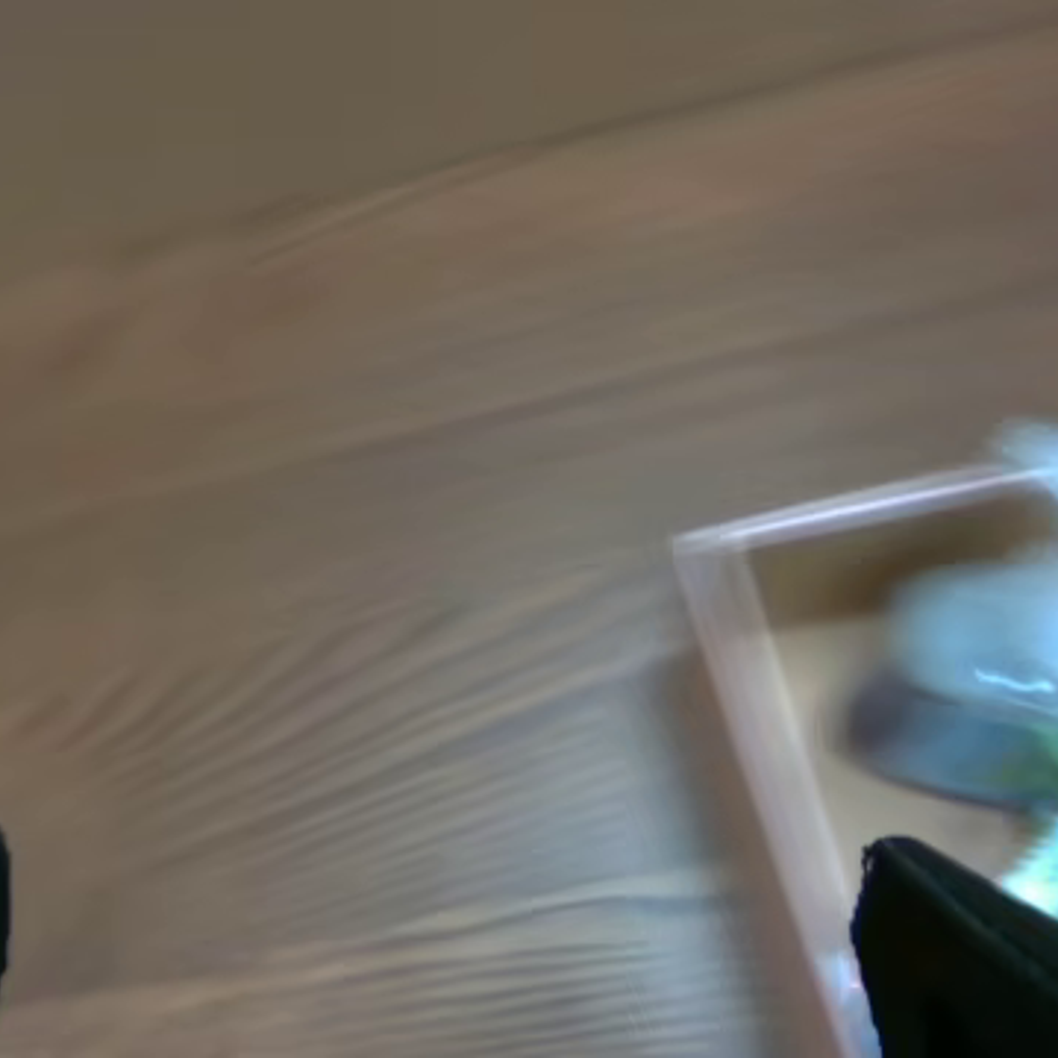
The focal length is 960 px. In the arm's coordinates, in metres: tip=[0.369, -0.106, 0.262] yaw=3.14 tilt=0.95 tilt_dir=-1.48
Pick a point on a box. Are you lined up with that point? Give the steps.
Box: at (794, 574)
Where the gripper would land if lowered straight down: (532, 988)
Offset right in the picture: about 0.094 m
Offset up in the picture: about 0.121 m
Picture right, in the arm's axes = (cos(yaw), sin(yaw)) = (cos(3.14), sin(3.14)) = (-1.000, 0.002)
Picture up, in the arm's axes = (-sin(yaw), cos(yaw)) = (-0.002, -1.000)
Move = offset right * picture right + offset up * picture up = 0.094 * (-1.000, 0.002) + 0.121 * (-0.002, -1.000) = (-0.094, -0.121) m
Target = tip + move = (0.369, -0.106) + (-0.094, -0.121) = (0.275, -0.227) m
Distance to move = sqrt((-0.094)^2 + (-0.121)^2) = 0.153 m
Lined up (within 0.02 m)? 0.153 >= 0.02, so no
